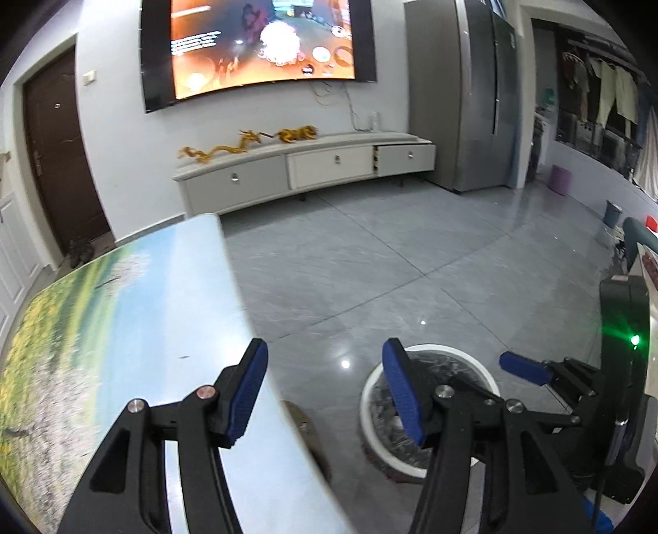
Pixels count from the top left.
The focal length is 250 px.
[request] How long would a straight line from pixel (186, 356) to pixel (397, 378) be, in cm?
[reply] Somewhere around 20.6 cm.
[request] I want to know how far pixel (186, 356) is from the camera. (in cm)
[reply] Around 21.0 cm.
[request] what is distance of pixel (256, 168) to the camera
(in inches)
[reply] Close to 49.5 in.
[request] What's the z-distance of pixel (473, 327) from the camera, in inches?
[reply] I'd say 29.7 in.
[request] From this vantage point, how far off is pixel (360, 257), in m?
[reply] Pixel (360, 257) sits about 1.103 m away.
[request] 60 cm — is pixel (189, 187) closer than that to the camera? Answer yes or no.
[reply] no
